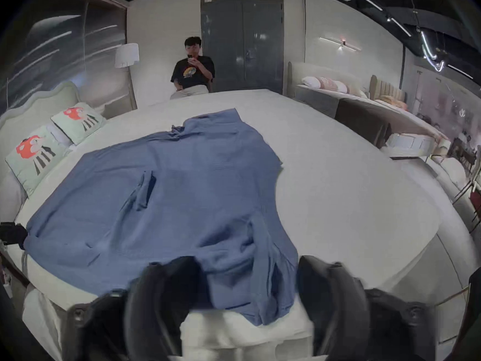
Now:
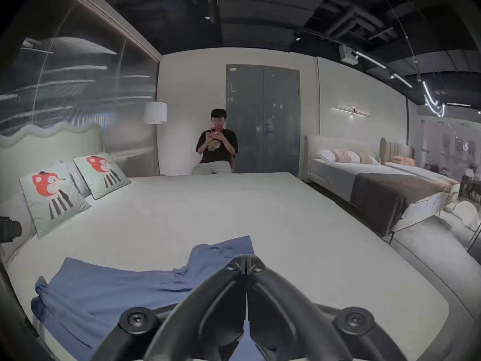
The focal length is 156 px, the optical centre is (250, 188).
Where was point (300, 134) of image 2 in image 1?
[283, 61]
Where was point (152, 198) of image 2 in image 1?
[128, 122]
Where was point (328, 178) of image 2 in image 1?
[312, 103]
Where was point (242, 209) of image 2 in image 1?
[212, 109]
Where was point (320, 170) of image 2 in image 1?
[304, 95]
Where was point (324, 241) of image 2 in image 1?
[291, 123]
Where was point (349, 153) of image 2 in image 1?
[335, 82]
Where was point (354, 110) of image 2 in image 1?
[344, 43]
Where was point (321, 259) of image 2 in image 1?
[286, 133]
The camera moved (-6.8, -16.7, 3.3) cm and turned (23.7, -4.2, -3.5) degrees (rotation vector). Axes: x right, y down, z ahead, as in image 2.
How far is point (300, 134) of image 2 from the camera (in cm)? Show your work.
Match in image 1: (283, 61)
Lens distortion: too large to triangulate
Depth ≈ 291.6 cm
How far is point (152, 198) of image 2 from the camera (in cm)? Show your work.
Match in image 1: (128, 122)
Lens distortion: too large to triangulate
Depth ≈ 78.9 cm
